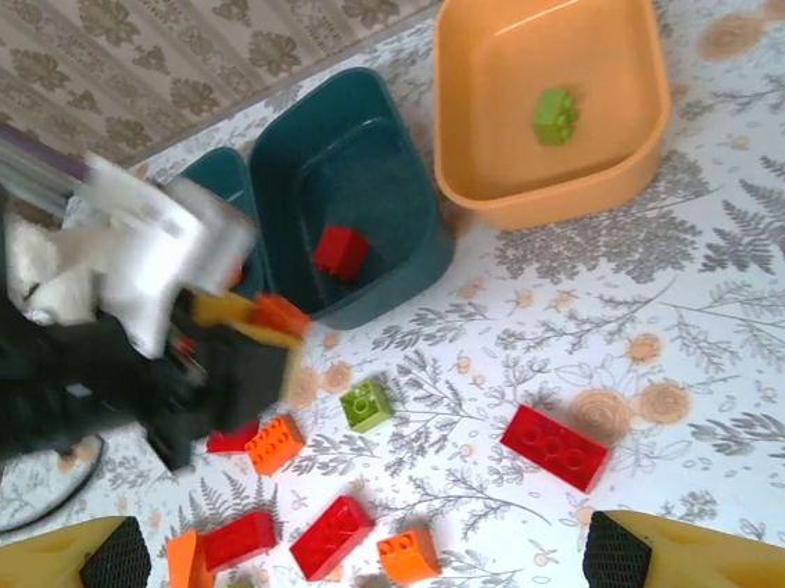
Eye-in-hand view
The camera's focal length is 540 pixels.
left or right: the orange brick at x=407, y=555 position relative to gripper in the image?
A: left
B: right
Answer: B
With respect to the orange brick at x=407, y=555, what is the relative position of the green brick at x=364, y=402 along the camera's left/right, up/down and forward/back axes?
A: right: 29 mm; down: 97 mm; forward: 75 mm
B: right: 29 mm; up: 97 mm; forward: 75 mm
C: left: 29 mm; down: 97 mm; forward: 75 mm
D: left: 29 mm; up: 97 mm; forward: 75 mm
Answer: D
